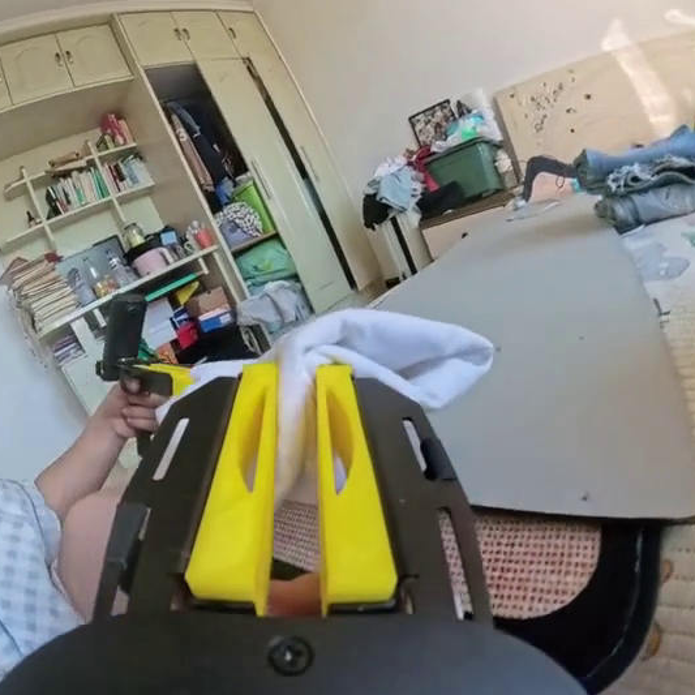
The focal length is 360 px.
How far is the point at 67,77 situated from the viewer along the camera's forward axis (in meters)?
1.626

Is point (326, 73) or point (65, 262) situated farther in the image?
point (326, 73)

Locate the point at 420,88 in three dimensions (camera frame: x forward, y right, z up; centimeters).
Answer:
(232.7, 58.8, 188.9)

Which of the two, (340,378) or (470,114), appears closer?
(340,378)

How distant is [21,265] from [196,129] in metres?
1.559

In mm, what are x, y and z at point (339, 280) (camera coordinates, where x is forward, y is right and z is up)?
(3027, -58, 551)

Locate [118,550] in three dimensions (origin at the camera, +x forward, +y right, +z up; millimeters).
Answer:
(56, -44, -40)

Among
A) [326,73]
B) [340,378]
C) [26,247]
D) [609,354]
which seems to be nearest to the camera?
[340,378]

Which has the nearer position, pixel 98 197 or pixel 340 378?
pixel 340 378

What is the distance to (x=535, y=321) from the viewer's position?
408 mm

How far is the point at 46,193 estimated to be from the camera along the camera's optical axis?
1.945 meters

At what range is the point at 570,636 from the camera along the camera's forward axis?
0.127m

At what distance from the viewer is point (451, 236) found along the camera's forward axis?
2123 millimetres

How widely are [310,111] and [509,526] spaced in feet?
11.461

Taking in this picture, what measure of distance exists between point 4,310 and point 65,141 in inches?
55.81

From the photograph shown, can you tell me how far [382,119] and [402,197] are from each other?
2.840ft

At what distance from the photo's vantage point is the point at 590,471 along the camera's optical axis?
18.9cm

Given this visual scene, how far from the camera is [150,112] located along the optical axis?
2.084m

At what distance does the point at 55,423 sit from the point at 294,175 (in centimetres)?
259.5

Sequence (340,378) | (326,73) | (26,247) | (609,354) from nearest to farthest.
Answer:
(340,378), (609,354), (26,247), (326,73)

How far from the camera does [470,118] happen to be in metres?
2.080

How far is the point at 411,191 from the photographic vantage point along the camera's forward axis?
232.7 centimetres

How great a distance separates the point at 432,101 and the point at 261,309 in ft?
6.498
